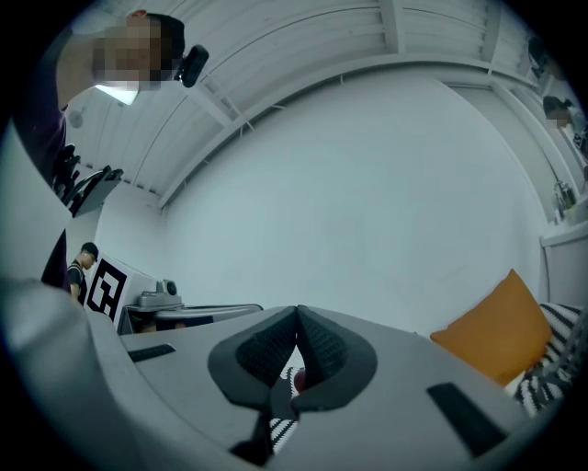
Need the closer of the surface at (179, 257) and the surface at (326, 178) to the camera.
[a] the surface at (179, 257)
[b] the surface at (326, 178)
[b]
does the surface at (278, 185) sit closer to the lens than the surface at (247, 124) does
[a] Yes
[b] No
[a]
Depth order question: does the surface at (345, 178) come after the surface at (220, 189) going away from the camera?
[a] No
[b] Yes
[a]
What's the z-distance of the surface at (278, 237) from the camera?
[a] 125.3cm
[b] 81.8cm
[b]
